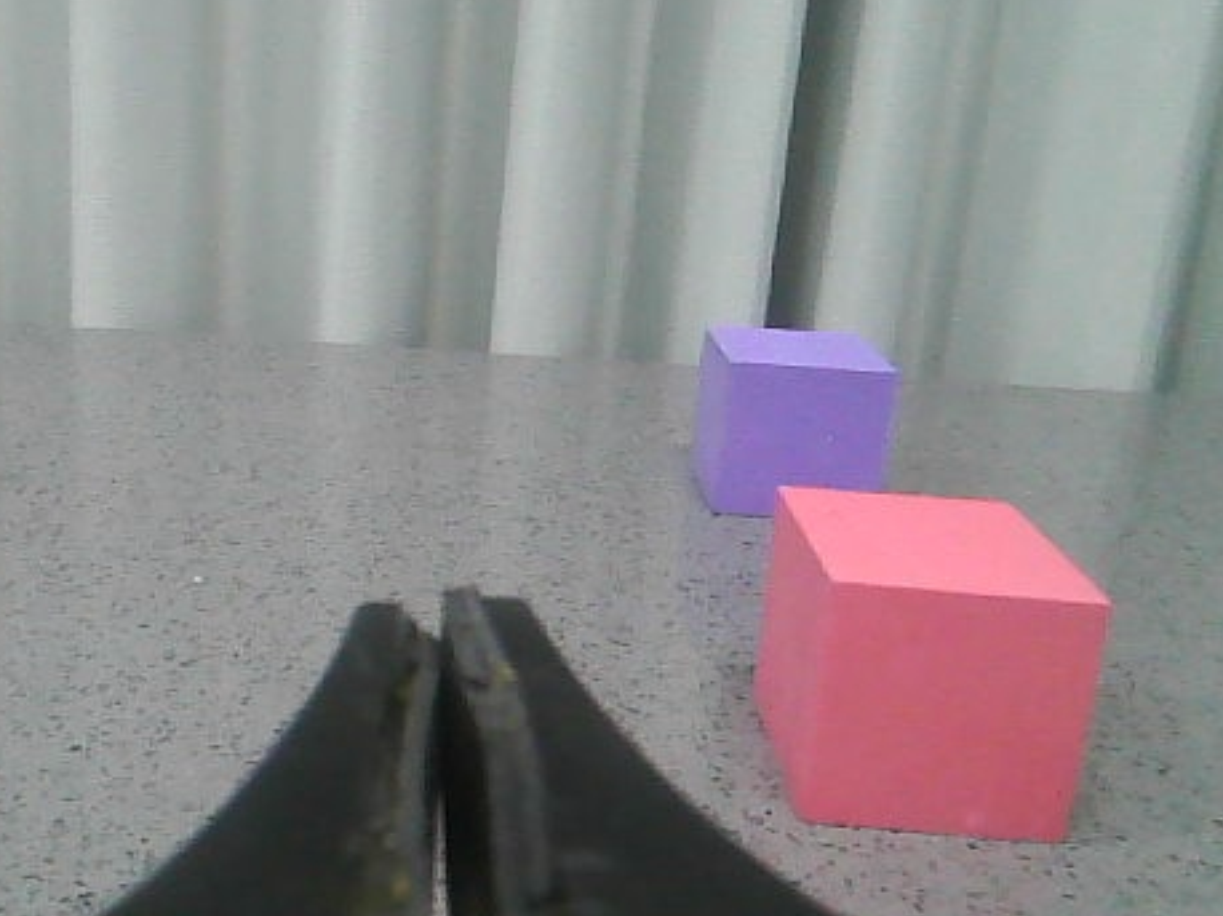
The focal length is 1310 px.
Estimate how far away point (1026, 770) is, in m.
0.295
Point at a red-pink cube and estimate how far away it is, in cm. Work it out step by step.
Location: (933, 634)
Endpoints: (761, 648), (1096, 679)
Apparent span = √((1096 − 761)² + (679 − 648)²) = 336 px
Real span ≈ 7.8 cm
Distance = focal length × real span / apparent span = 1310 × 7.8 / 336 = 30.4 cm
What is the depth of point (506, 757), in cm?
8.9
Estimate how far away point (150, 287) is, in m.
0.724
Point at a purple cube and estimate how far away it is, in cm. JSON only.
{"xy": [797, 407], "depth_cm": 47.7}
